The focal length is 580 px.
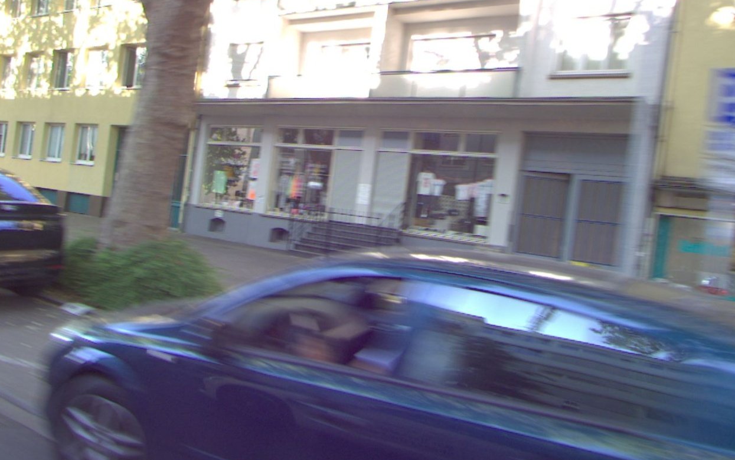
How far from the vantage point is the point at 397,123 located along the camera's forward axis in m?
17.6

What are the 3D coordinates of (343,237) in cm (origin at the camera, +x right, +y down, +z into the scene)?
(-74, 23, 1752)

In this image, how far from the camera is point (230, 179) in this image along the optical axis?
21.8 m

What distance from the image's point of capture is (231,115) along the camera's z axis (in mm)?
21138

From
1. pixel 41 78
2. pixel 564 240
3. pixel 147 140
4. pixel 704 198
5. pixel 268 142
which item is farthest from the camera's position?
pixel 41 78

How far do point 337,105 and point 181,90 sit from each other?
9.40 metres

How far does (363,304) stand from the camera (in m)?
3.87

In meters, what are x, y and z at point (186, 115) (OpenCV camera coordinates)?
(-2.54, -1.54, 8.06)

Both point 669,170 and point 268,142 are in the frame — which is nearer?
point 669,170

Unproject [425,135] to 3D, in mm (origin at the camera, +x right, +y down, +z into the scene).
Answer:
(1976, -3120, 20004)

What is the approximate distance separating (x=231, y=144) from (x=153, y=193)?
14.0 m

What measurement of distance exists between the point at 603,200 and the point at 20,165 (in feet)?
88.6

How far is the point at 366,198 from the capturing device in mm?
18013

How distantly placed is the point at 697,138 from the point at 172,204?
1193 cm

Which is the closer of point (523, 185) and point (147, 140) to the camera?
point (147, 140)

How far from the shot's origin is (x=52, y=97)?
27.4m

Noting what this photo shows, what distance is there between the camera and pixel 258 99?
2080 centimetres

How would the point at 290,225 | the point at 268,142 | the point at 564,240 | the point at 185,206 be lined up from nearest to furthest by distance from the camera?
the point at 564,240
the point at 290,225
the point at 268,142
the point at 185,206

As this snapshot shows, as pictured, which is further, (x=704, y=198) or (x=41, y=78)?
(x=41, y=78)

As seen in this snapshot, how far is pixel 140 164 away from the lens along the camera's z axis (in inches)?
305

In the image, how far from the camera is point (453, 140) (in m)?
20.3

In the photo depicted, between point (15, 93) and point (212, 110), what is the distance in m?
15.4

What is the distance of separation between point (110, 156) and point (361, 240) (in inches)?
548
